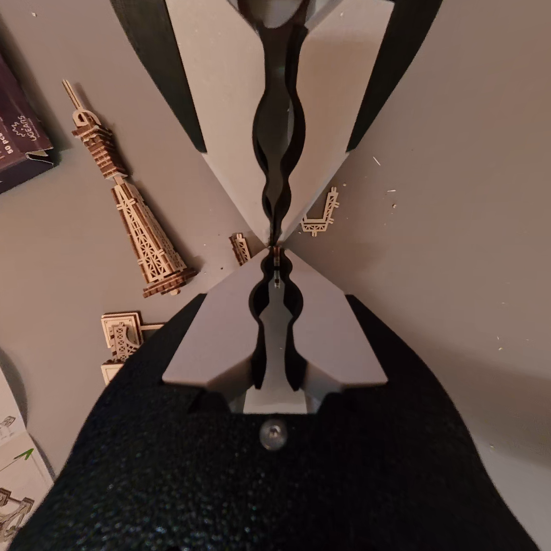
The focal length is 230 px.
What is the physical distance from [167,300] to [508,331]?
258 mm

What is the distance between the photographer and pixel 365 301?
0.17 metres

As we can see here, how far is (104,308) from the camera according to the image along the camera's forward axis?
0.16 metres

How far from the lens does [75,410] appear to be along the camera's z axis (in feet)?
0.59

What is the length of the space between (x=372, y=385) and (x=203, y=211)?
0.446ft

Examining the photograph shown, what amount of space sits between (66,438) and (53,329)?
0.310ft

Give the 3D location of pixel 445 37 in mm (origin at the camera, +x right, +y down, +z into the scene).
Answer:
(99, -139, 134)

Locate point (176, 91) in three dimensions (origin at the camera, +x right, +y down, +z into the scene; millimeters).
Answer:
(-32, -59, 74)

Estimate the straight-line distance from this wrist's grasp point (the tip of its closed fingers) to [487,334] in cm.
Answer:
17.6

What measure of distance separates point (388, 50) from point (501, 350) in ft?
0.73

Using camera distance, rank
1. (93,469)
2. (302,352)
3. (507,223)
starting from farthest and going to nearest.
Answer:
1. (507,223)
2. (302,352)
3. (93,469)

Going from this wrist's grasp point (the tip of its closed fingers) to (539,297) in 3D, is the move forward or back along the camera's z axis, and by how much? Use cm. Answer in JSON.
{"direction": "forward", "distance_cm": 2.0}

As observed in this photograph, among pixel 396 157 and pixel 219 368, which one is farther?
pixel 396 157

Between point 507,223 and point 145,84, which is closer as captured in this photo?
point 145,84

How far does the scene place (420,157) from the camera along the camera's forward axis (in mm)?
149

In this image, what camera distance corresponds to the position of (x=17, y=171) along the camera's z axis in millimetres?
131

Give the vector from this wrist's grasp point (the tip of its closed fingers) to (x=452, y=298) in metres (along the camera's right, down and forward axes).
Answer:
(0.131, 0.032, 0.018)

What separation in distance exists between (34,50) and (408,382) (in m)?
0.24

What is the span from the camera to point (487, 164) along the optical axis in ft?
0.49

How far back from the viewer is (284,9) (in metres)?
0.13

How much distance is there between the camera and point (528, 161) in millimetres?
151

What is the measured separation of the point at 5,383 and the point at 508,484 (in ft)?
1.40

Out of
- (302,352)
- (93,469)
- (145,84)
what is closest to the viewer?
(93,469)

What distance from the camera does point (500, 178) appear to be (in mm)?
153

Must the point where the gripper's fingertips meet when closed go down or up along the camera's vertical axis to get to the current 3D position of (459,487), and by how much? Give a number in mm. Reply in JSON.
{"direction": "down", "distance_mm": 56}

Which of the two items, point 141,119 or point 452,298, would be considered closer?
point 141,119

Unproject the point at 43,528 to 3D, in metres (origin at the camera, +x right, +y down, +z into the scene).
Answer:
(-0.041, 0.045, 0.041)
